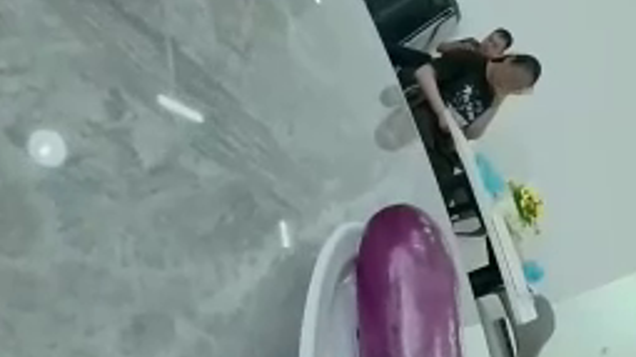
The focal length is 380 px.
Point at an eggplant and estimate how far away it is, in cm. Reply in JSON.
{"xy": [407, 290], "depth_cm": 15.7}
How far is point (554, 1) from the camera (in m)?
2.780
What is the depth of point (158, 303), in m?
0.104
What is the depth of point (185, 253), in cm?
12.0
